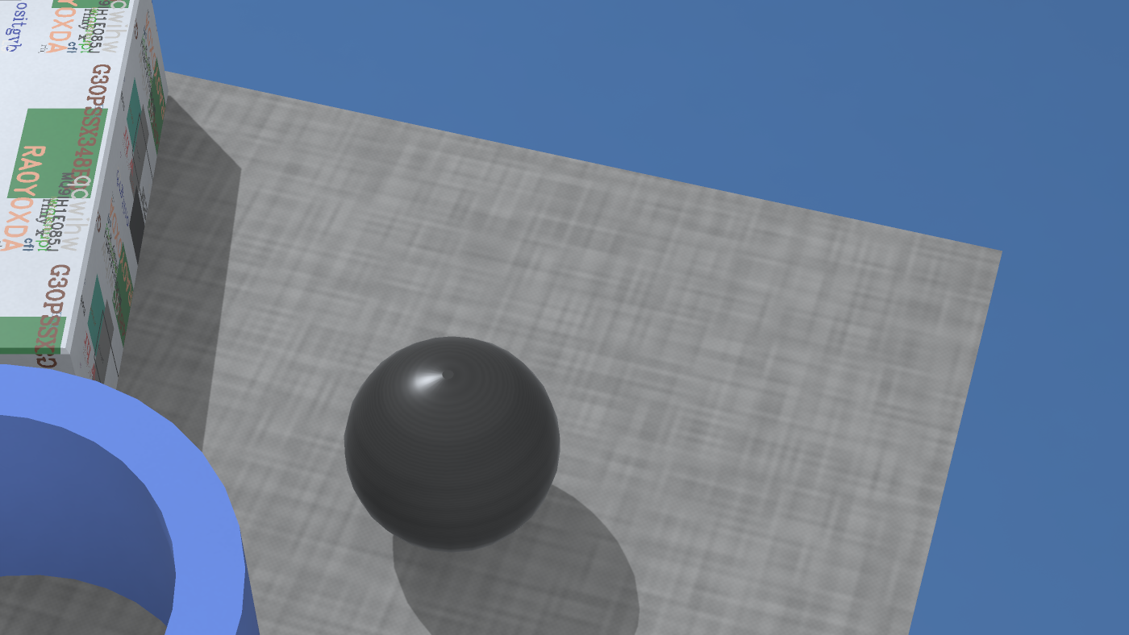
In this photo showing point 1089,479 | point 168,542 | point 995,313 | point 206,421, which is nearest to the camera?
point 168,542

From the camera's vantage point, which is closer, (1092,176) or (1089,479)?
(1089,479)

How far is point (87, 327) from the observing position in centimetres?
42.1

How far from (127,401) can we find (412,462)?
0.051 metres

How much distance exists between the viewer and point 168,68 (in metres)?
1.486

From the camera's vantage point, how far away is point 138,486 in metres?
0.376

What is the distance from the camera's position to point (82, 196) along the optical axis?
0.432 metres

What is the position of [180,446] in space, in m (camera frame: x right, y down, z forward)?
(-0.065, 0.022, 0.378)

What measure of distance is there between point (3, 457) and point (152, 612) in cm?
4.2

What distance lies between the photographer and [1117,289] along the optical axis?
1353 millimetres

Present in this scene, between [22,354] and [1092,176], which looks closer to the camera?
[22,354]

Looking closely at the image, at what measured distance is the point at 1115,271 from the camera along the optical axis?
1.363 meters

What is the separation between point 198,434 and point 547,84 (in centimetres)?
105.1

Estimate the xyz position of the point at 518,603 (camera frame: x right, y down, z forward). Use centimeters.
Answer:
(-0.8, 5.3, 41.4)

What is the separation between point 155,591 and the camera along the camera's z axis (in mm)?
404

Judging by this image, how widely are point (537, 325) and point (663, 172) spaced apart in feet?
3.176

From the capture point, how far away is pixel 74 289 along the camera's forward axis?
41.6cm
